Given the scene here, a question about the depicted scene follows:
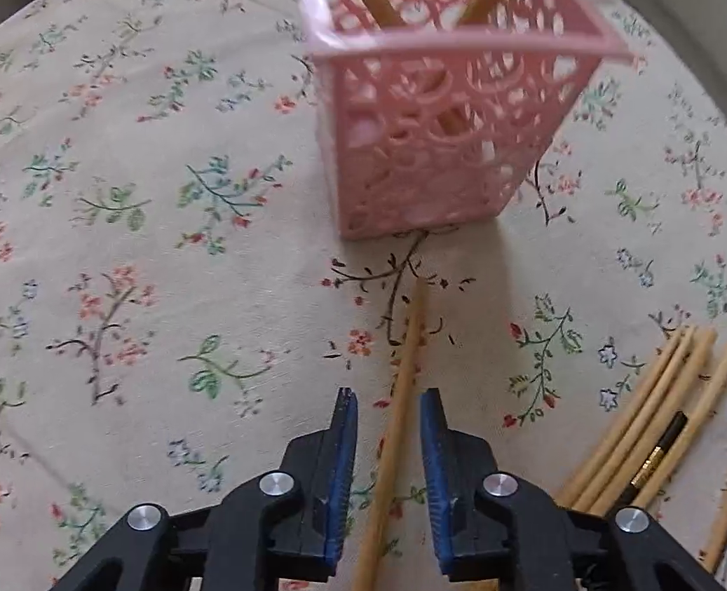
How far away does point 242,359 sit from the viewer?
151mm

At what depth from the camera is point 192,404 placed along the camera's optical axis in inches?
5.69

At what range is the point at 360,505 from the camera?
0.137 m

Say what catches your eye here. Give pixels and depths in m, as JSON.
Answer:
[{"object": "pink perforated basket", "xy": [442, 119], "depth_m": 0.105}, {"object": "single chopstick", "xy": [392, 470], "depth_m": 0.140}, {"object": "floral cloth", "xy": [112, 259], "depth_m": 0.160}]

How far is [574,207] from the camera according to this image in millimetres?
177

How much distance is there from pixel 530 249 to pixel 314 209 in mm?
90

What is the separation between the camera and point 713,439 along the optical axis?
14.5 cm

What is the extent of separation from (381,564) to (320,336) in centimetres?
8.5

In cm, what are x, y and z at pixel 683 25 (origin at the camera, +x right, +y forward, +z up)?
(61.1, 54.0, 53.3)

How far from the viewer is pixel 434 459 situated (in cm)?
8.9

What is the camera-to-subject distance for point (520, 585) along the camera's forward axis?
5.2cm

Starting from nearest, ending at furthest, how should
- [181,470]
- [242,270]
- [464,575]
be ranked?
[464,575] < [181,470] < [242,270]

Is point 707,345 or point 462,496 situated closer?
point 462,496

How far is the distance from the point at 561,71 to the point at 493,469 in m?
0.097

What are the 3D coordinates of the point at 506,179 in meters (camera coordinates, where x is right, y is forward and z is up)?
(0.049, 0.141, 0.041)

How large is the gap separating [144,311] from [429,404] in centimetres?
11.5

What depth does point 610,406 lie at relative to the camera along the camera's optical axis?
15.0 centimetres

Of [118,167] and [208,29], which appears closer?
[118,167]
